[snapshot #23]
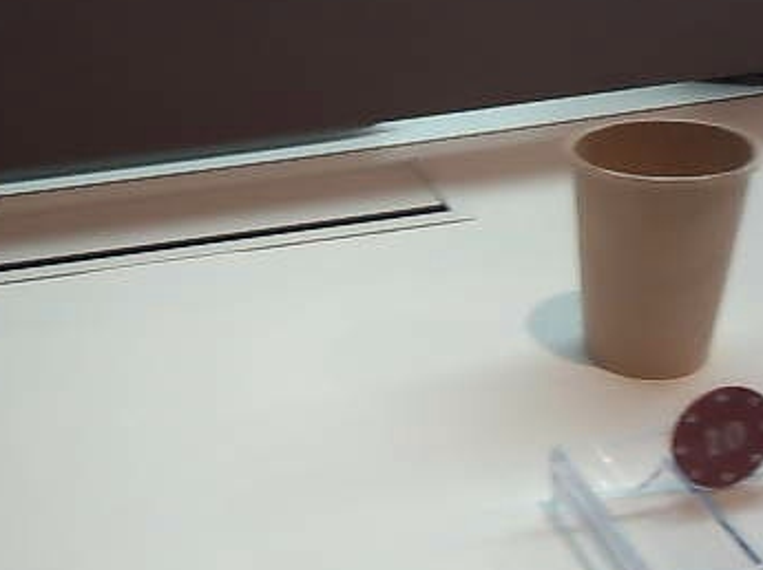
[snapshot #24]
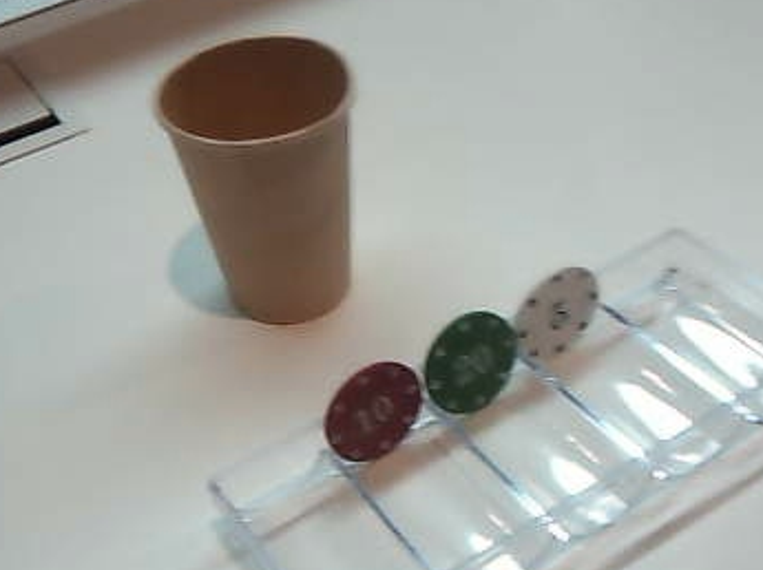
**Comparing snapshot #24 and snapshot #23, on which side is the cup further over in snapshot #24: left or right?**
left

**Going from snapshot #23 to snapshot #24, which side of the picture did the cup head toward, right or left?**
left

